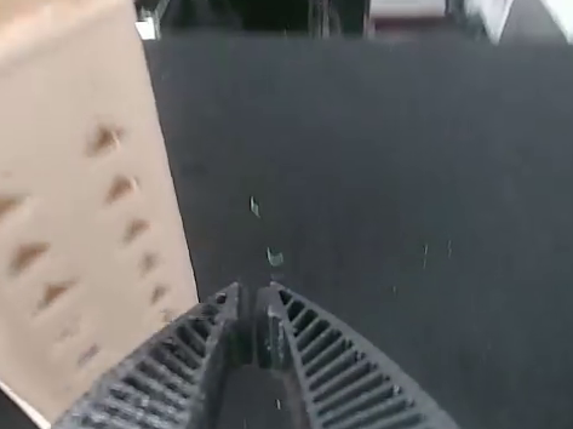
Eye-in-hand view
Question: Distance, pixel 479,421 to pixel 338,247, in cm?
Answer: 9.5 cm

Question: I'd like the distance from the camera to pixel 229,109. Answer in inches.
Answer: 13.0 in

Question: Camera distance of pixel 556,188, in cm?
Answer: 27.9 cm

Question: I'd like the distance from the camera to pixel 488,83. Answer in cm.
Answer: 33.8 cm

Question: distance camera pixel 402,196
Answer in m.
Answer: 0.279 m

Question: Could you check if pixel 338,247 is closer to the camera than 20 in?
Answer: Yes

